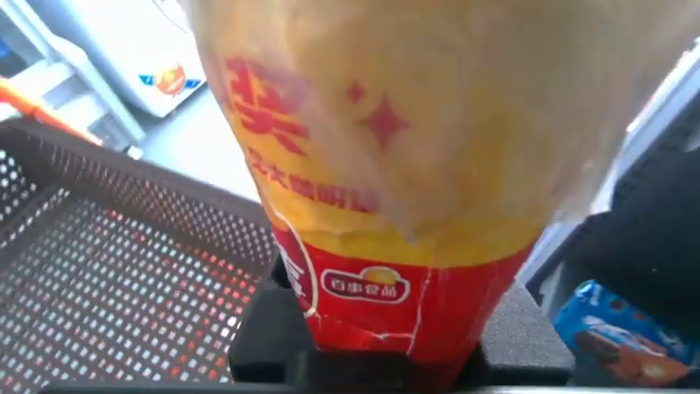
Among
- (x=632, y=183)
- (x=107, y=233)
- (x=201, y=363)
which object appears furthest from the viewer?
(x=632, y=183)

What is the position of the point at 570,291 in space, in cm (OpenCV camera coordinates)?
(35.3, 14.6, 58.0)

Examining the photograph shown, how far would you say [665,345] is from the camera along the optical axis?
451mm

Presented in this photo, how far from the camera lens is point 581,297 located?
20.06 inches

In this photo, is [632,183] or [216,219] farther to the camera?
[632,183]

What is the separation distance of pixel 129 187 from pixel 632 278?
674mm

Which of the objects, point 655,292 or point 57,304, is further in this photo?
point 655,292

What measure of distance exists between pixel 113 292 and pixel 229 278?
0.114m

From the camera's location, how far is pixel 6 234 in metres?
0.383

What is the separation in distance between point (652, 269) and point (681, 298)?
0.047m

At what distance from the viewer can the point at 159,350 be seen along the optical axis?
31.5 cm

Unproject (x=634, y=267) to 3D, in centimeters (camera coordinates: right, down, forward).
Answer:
(41.7, 9.7, 52.8)

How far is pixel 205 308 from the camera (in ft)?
1.104

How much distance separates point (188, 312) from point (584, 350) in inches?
21.21

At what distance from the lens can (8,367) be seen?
312 millimetres

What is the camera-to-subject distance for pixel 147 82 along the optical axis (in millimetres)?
1277

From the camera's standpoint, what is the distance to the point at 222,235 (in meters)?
0.333
